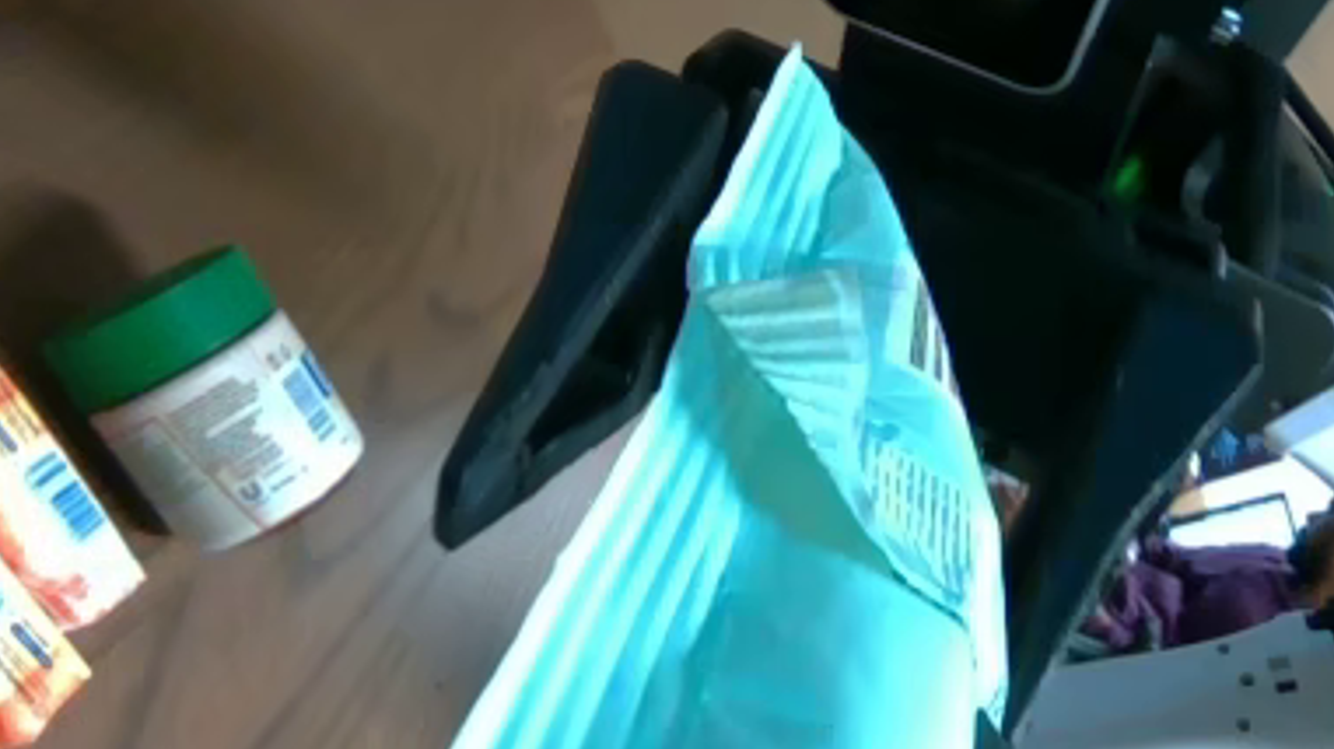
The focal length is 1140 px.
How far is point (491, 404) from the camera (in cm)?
14.8
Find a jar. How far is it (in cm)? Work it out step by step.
Location: (190, 369)
Edge pixels: (134, 291), (288, 521)
Apparent span = √((288 - 134)² + (521 - 291)²) = 277 px
Actual span ≈ 8.5 cm
Distance = focal length · actual span / apparent span = 1140 · 8.5 / 277 = 35.0 cm
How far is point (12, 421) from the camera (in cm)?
29.0
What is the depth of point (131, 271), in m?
0.405
